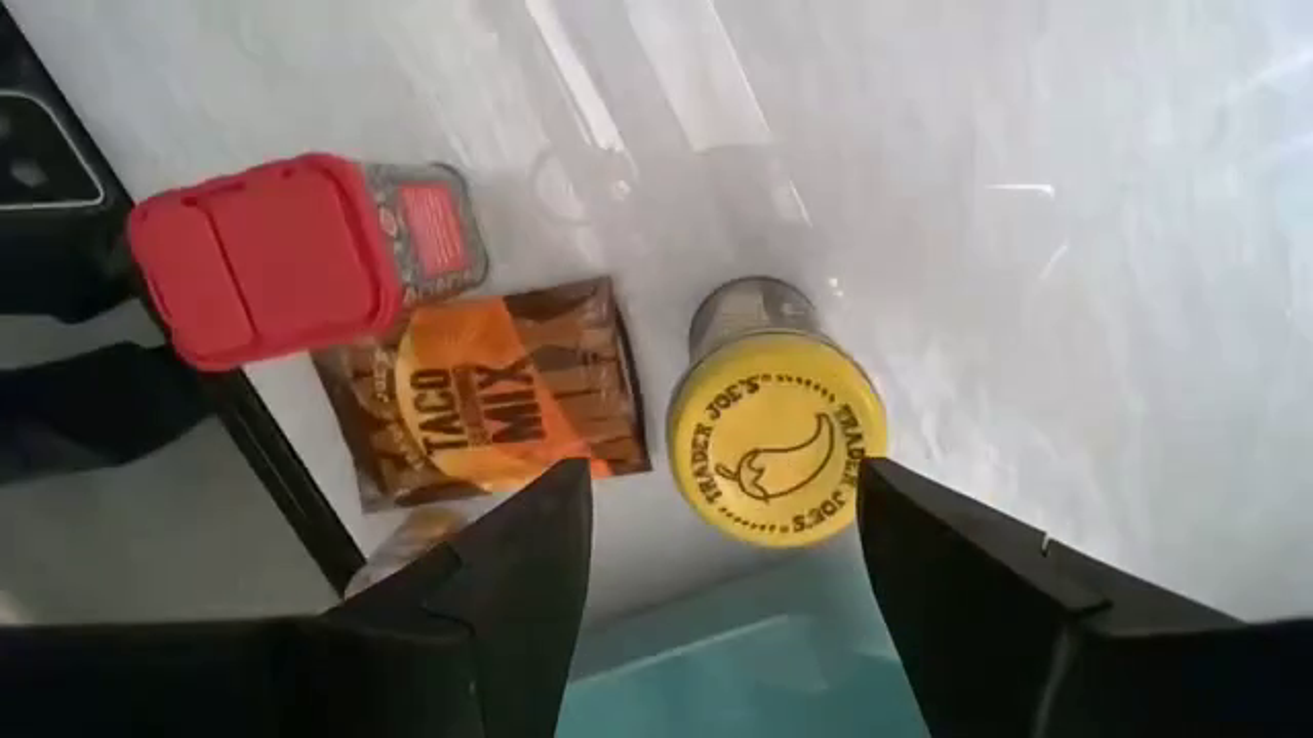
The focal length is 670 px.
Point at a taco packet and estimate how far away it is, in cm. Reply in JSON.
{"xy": [493, 390], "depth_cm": 25.4}
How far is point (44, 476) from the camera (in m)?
0.296
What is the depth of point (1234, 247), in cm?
23.3
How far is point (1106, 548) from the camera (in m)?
0.265
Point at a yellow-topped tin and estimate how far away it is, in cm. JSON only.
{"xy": [776, 439], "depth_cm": 15.1}
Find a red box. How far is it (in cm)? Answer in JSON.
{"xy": [277, 259], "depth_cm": 17.4}
